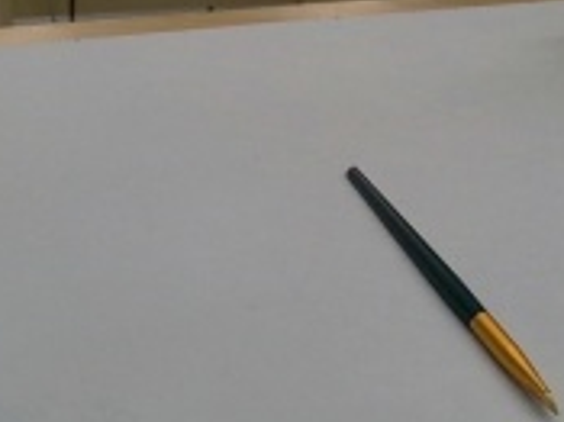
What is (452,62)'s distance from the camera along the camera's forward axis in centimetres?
48.0

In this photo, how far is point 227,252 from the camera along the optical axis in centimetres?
26.2

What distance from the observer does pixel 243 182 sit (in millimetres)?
310

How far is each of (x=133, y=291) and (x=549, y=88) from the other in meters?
0.324

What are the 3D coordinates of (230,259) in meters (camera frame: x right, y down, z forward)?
(-0.020, 0.018, 0.260)

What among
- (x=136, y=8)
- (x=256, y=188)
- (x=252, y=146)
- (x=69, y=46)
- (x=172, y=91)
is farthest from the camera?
(x=136, y=8)

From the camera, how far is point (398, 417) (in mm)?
204

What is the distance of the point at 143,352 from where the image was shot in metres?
0.212

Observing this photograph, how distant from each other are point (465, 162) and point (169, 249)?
0.537ft

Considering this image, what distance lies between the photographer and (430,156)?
1.164 feet

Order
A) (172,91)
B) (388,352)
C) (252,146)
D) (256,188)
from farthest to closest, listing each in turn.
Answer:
(172,91)
(252,146)
(256,188)
(388,352)

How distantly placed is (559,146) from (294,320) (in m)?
0.213

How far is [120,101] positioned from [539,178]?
0.696ft

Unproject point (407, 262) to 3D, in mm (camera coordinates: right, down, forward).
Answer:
(46, 20, 272)

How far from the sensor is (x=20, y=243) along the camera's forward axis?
0.823 feet

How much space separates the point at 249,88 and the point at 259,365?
223 millimetres

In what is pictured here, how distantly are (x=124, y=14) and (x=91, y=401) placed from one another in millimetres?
1673

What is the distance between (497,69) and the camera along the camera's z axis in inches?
18.91

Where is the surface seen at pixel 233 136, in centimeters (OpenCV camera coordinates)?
(-2.5, -3.6, 34.9)

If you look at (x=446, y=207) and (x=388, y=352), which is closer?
(x=388, y=352)

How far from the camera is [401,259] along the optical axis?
0.274 metres

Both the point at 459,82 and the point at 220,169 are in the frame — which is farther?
the point at 459,82
